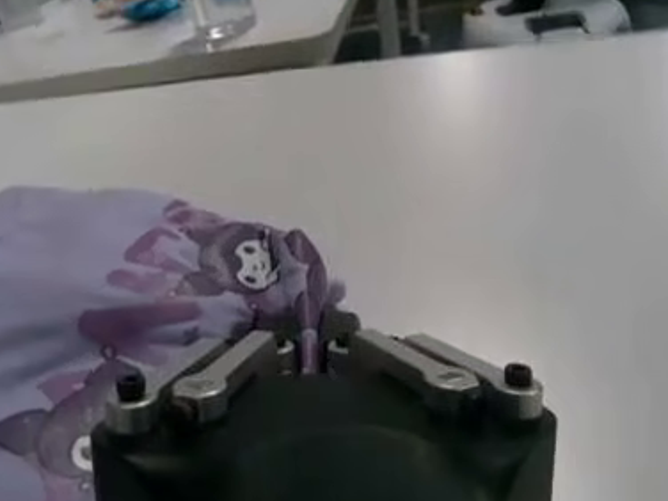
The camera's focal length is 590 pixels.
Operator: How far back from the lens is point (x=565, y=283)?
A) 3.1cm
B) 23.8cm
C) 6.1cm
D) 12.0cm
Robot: B
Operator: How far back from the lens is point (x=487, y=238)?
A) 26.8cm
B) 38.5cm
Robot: A
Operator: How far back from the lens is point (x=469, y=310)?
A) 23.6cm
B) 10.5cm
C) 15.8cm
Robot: A
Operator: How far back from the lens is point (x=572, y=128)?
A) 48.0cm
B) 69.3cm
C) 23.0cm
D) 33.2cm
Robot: D
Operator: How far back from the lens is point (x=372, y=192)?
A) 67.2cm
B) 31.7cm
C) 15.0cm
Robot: B
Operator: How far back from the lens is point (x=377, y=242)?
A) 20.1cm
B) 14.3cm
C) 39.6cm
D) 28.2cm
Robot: D
